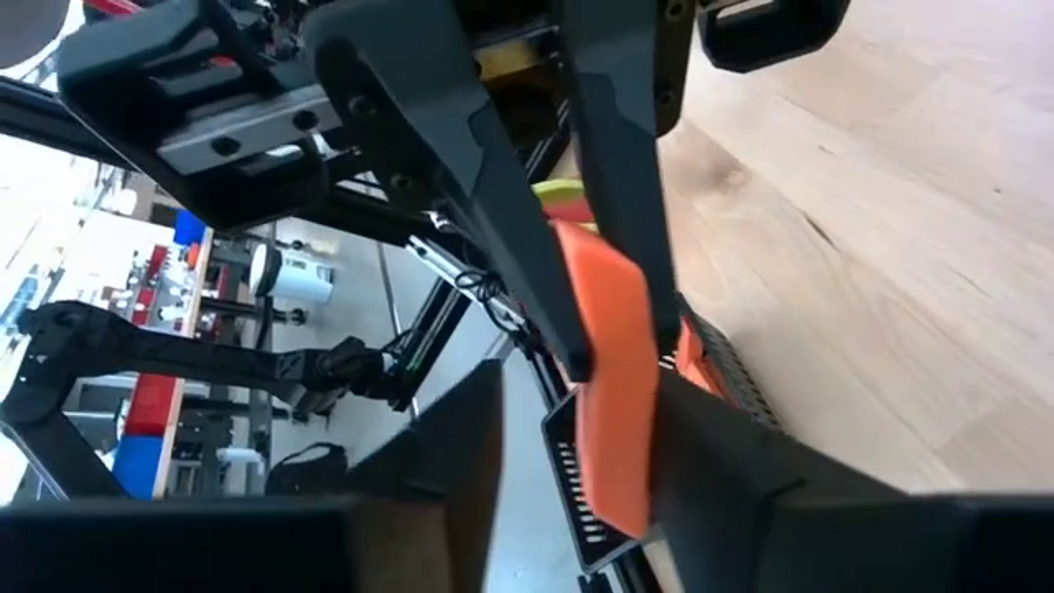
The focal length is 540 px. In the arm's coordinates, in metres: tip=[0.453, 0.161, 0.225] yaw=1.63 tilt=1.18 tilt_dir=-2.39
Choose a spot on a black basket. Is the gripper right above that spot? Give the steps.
Black basket: pixel (601, 542)
Going straight down, the gripper lands at: (1015, 464)
Gap right in the picture ~ -0.208 m
Gap up in the picture ~ -0.029 m
Picture right, in the arm's axes = (cos(yaw), sin(yaw)) = (cos(1.63), sin(1.63)) = (-0.059, 0.998)
Picture up, in the arm's axes = (-sin(yaw), cos(yaw)) = (-0.998, -0.059)
Move = gap right * picture right + gap up * picture up = -0.208 * (-0.059, 0.998) + (-0.029) * (-0.998, -0.059) = (0.041, -0.206) m
Goal = tip + move = (0.453, 0.161) + (0.041, -0.206) = (0.494, -0.045) m
Length of the move = sqrt(0.041**2 + (-0.206)**2) = 0.210 m
Lined up (within 0.02 m)? 0.210 >= 0.02, so no
